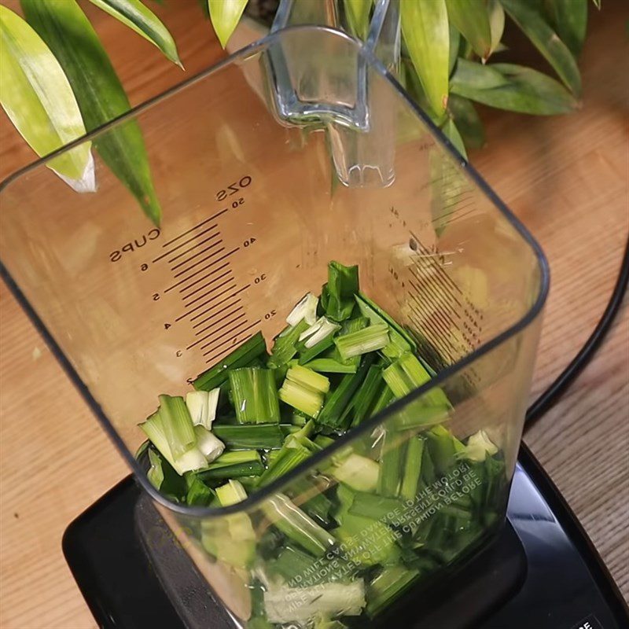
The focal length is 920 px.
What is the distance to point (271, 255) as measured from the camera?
1.75 feet

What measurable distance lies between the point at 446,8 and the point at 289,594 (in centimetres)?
37

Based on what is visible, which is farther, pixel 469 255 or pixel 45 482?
pixel 45 482

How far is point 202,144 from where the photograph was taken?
490 millimetres

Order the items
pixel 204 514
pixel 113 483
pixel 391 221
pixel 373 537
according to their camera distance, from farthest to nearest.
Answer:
1. pixel 113 483
2. pixel 391 221
3. pixel 373 537
4. pixel 204 514

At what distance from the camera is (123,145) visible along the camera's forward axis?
1.48ft

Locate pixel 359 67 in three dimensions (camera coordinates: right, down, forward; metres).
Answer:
(0.02, -0.12, 0.43)

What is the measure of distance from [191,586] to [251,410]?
0.37ft

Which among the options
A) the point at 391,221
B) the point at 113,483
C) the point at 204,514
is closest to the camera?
the point at 204,514

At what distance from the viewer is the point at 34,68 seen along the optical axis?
0.46m

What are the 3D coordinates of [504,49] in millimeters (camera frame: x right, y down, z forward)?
(153, -213, 737)

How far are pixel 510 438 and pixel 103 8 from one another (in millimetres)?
305

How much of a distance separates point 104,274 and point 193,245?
0.18ft

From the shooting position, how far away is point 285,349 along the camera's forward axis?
52 cm

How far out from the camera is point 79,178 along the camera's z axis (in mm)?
435

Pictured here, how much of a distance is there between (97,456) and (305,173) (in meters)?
0.25

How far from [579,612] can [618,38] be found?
461 mm

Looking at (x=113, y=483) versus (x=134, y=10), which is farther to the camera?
(x=113, y=483)

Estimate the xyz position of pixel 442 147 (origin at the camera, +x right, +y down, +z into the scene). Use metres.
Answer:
(0.05, -0.07, 0.39)

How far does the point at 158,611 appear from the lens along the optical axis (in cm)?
52

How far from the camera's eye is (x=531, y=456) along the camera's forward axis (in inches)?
21.4

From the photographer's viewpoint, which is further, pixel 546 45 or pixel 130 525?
pixel 546 45

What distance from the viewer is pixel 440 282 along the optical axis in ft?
1.59
